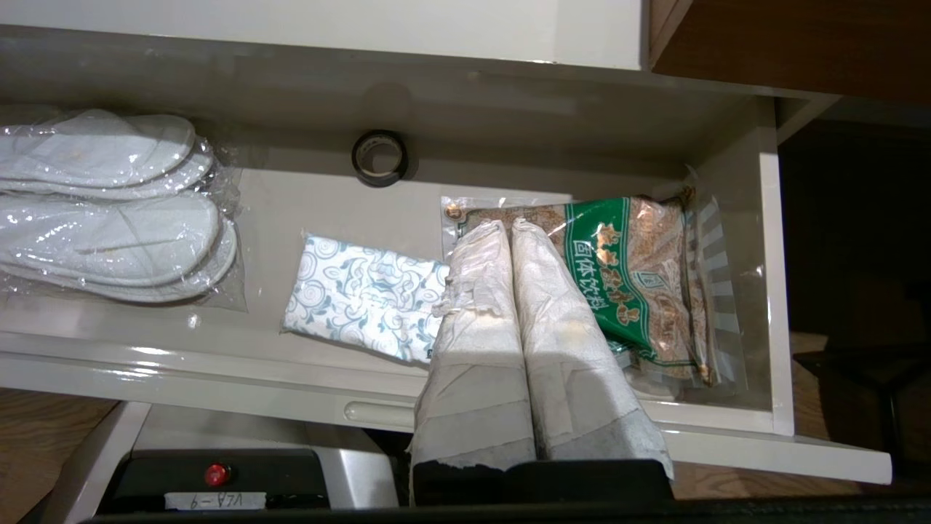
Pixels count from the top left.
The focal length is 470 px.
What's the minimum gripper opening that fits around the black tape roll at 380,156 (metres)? 0.062
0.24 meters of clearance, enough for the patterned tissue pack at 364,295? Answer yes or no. yes
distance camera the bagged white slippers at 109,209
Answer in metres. 0.498
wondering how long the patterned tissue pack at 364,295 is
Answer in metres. 0.148
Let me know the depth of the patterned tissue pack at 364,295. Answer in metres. 0.471
